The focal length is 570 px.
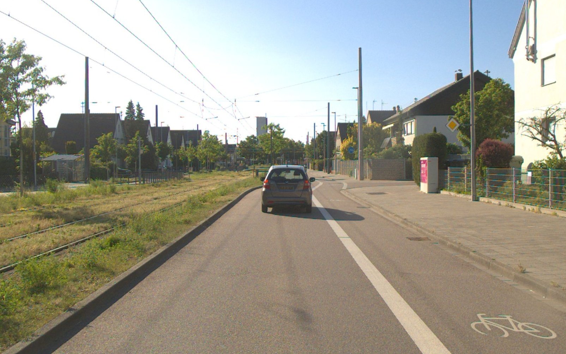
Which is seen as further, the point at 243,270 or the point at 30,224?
the point at 30,224

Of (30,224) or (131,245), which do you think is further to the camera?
(30,224)

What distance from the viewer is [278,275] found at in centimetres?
843

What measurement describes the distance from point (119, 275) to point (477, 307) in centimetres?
463

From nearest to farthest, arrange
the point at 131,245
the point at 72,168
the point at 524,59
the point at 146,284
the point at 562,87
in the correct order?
the point at 146,284 < the point at 131,245 < the point at 562,87 < the point at 524,59 < the point at 72,168

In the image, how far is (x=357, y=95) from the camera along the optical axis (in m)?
55.9

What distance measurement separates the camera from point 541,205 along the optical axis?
1699cm

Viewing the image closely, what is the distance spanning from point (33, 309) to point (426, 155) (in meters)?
24.9

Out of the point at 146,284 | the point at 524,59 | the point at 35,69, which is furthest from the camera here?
the point at 524,59

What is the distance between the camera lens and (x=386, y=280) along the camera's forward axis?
26.4 ft

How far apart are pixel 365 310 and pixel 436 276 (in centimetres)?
243

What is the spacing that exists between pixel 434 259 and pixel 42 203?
17.1 meters

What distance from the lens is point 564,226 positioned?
12.7 meters

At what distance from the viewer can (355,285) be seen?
7729 millimetres

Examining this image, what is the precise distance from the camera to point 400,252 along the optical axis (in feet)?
35.0

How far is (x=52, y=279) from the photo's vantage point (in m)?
7.02

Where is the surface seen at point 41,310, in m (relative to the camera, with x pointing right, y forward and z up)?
(-2.48, 5.97, -1.31)

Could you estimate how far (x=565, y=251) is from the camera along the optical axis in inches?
374

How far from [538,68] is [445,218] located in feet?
52.3

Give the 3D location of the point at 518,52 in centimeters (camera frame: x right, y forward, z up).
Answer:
(1258, 3005, 633)

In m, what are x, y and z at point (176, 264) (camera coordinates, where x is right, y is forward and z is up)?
(-1.72, 9.30, -1.35)

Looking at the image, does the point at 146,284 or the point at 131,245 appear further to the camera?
the point at 131,245

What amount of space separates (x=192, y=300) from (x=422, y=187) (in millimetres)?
23628
